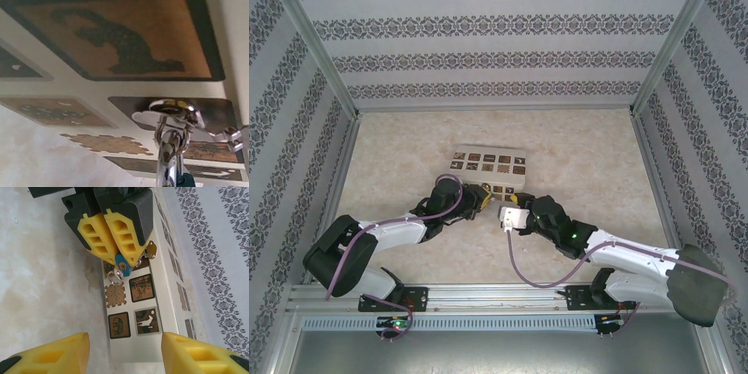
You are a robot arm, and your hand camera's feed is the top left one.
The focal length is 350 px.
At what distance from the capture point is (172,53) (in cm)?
5.7

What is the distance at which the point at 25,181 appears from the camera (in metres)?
0.20

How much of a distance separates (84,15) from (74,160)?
0.642ft

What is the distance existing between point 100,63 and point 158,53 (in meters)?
0.01

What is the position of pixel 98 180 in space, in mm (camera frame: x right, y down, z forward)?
(-20, 69, 277)

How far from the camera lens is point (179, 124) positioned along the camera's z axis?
78mm

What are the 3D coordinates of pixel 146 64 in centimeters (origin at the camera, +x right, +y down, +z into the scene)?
(0.4, -0.5, 6.3)

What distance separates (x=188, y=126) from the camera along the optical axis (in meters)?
0.08

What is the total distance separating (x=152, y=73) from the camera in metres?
0.07

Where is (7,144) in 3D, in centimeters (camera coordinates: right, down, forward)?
(-5.9, 2.6, 18.2)

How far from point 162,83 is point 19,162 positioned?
14.6 centimetres

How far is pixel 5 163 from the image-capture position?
0.19 meters

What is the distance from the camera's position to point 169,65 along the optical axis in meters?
0.06

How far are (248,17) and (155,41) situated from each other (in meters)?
0.02

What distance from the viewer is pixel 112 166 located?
29.1 cm

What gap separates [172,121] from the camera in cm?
7.9
